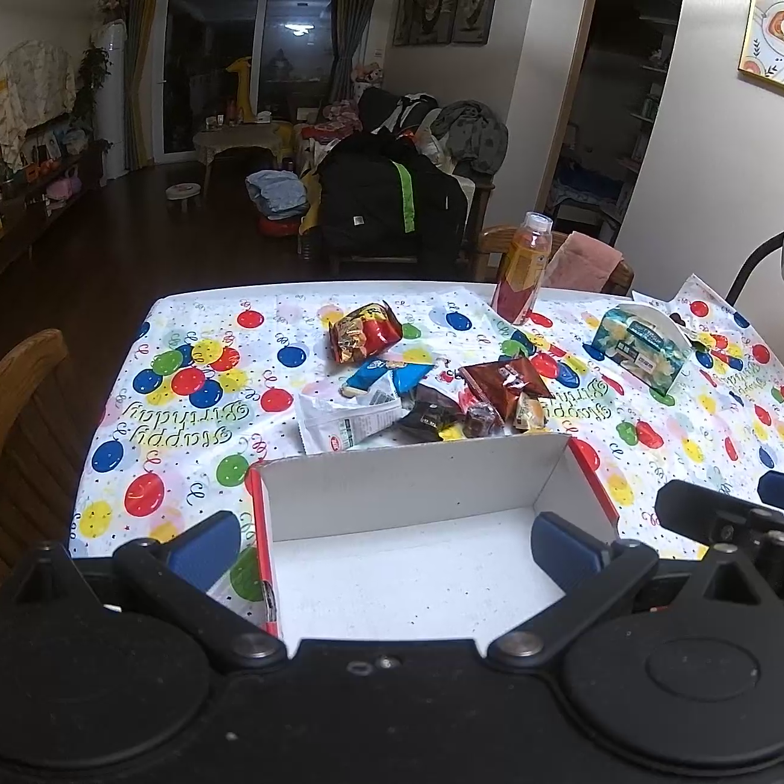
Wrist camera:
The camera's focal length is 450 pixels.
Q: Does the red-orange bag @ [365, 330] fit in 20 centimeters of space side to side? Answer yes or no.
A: yes
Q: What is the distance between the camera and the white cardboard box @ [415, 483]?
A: 38.2 centimeters.
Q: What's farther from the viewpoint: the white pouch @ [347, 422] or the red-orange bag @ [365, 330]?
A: The red-orange bag sits farther back.
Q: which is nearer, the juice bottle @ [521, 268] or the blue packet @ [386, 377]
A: That's the blue packet.
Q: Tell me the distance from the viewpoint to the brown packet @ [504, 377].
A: Roughly 53.4 centimeters from the viewpoint.
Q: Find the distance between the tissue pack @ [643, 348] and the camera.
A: 63.7 centimeters.
